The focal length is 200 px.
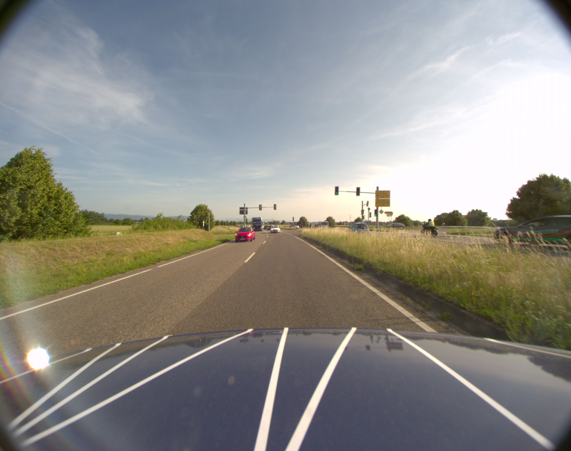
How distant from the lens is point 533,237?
9.66 m

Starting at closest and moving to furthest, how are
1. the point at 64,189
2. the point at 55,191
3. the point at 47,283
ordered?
the point at 47,283 < the point at 55,191 < the point at 64,189

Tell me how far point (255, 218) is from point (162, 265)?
45304mm

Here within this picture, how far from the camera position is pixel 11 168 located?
11505 millimetres

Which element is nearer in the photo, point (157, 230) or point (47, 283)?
point (47, 283)

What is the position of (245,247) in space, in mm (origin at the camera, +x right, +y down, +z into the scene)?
(-3182, 1561, 15718)

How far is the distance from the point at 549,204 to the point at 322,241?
31.3 metres

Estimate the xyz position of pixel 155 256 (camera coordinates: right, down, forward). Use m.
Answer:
(-7.00, 1.56, 10.74)

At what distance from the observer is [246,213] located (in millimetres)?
50145

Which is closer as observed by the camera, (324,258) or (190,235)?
(324,258)

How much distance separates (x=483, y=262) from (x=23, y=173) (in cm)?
2094

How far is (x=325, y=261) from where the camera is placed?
29.2 ft

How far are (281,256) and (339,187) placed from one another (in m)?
25.2

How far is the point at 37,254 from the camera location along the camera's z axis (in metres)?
6.84

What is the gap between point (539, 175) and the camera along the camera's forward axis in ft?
86.0

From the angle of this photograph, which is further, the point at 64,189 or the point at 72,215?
the point at 64,189

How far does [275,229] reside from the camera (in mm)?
39470

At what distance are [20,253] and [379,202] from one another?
3612 cm

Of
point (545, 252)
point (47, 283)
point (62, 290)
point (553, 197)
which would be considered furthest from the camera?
point (553, 197)

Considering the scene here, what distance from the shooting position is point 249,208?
49954mm

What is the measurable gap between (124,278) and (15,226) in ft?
30.7

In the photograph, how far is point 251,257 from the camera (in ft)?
35.0

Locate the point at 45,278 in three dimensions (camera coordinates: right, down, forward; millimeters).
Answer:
(-7359, 1539, 6126)
